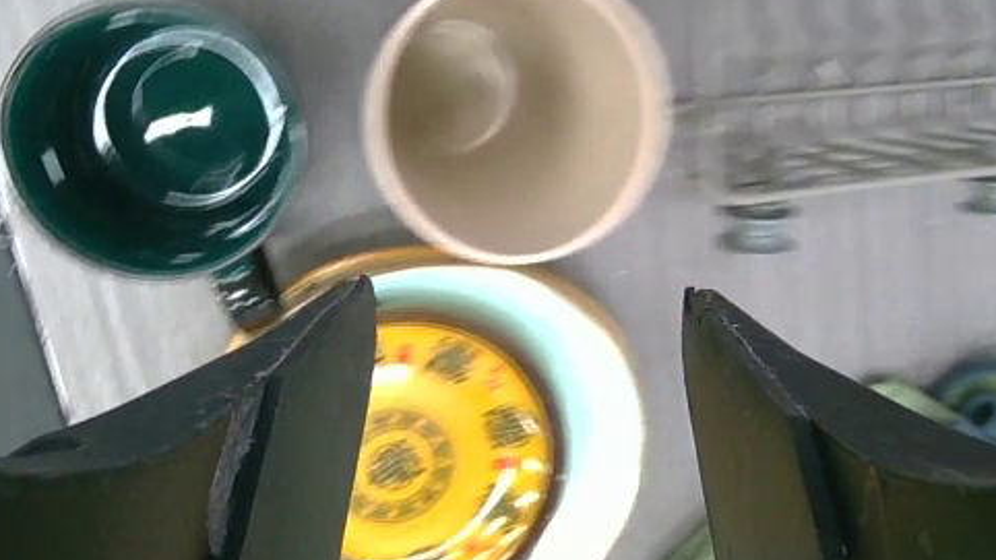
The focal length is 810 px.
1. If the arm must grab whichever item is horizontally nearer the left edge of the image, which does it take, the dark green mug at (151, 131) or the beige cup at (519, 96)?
the dark green mug
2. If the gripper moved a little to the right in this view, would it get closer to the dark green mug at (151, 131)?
no
